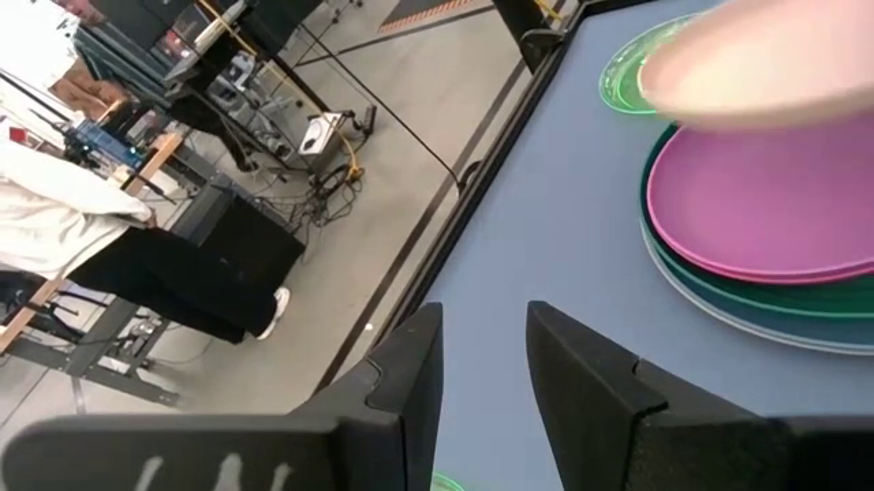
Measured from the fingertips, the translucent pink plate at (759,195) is 32.2cm away.
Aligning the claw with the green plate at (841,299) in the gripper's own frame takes 23.9cm right and 6.7cm down.
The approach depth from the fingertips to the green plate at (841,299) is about 15.0cm.
